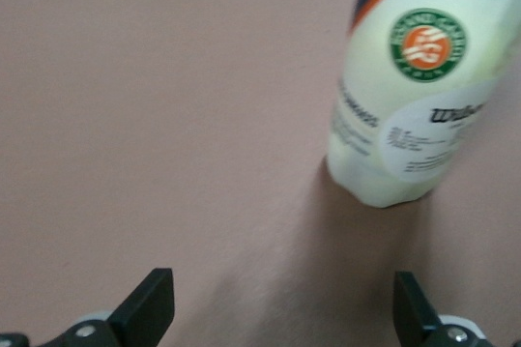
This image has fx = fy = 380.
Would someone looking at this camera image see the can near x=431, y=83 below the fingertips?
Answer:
no
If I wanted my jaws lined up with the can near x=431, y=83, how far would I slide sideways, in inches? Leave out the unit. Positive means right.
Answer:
+2.3
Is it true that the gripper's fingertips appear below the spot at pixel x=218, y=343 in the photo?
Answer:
no
